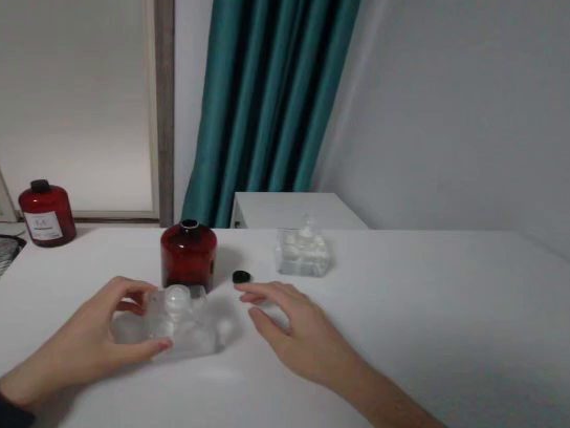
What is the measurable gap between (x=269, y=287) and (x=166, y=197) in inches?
49.11

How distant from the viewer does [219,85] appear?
3.297 ft

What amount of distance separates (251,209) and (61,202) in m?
0.78

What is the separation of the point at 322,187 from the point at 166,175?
73.1 centimetres

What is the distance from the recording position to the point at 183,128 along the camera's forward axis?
117.6cm

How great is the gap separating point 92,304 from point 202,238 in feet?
0.52

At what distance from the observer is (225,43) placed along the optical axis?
0.91 meters

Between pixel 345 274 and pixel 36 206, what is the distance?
1.628 feet

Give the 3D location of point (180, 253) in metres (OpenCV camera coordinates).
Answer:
(-0.131, 0.069, 0.416)

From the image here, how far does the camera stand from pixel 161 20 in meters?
0.91

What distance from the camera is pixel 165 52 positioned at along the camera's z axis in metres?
0.98

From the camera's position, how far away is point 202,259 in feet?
1.42

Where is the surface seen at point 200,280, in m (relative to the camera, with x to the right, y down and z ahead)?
(-0.114, 0.119, 0.451)

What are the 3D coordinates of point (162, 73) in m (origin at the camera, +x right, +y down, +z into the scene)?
(-0.420, -0.664, 1.030)

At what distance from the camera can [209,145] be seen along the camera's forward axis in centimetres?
117.3

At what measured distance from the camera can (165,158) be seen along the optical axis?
4.342ft

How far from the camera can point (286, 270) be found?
546mm
